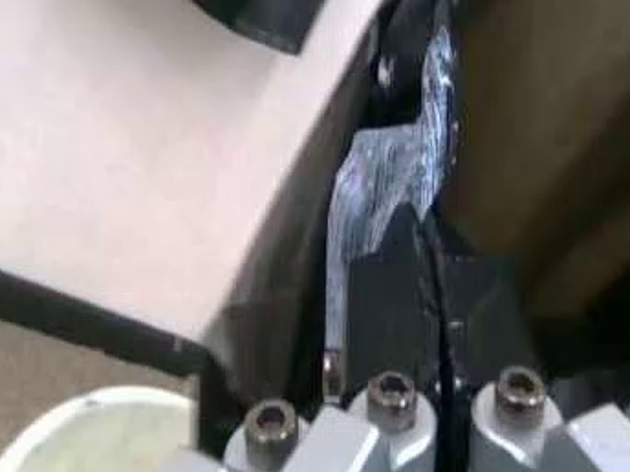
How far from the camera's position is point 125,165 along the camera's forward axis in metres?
0.644

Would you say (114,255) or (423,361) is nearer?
(423,361)

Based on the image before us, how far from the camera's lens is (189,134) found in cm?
63.9

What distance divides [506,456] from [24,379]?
2.352 feet

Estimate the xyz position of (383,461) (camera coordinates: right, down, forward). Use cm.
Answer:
(1.0, 2.4, 8.2)

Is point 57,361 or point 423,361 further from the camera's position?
point 57,361

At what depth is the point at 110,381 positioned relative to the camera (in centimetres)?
76.9

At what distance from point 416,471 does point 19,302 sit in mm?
717

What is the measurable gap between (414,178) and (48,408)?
66.4cm

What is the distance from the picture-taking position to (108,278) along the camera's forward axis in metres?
0.726

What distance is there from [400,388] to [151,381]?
75.6 cm

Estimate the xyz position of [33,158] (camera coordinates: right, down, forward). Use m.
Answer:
(-0.277, -0.058, 0.616)

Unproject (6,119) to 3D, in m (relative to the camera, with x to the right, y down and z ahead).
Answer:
(-0.289, -0.082, 0.587)

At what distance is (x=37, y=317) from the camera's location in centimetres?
72.8

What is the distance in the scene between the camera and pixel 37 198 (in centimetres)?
64.2

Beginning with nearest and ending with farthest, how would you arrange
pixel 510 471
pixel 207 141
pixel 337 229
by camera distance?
pixel 510 471 < pixel 337 229 < pixel 207 141

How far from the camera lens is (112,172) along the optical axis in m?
0.644

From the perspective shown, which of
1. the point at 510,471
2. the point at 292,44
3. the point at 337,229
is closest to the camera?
the point at 510,471

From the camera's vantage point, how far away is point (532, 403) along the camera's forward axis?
0.085 m

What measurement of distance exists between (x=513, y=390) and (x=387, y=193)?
0.063 metres

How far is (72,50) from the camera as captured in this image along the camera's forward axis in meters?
0.562

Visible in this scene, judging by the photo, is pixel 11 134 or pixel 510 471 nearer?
pixel 510 471

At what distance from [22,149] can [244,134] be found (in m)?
0.217
